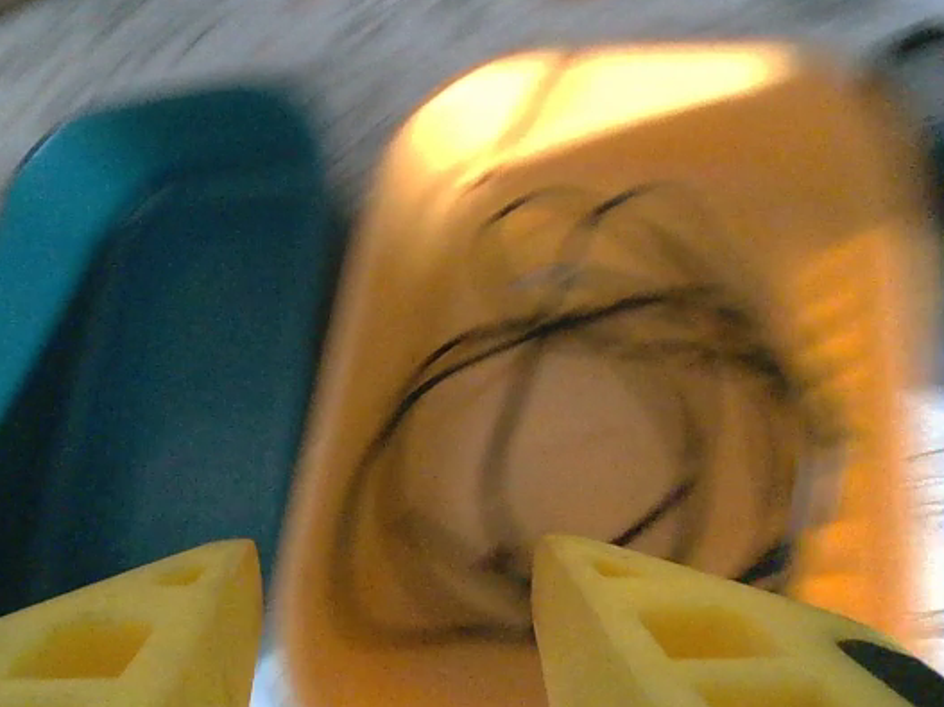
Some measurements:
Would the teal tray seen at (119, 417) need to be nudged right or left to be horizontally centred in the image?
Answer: Right
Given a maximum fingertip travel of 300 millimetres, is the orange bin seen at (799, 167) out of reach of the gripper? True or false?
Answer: False
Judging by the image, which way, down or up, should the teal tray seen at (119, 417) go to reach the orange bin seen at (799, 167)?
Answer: Up
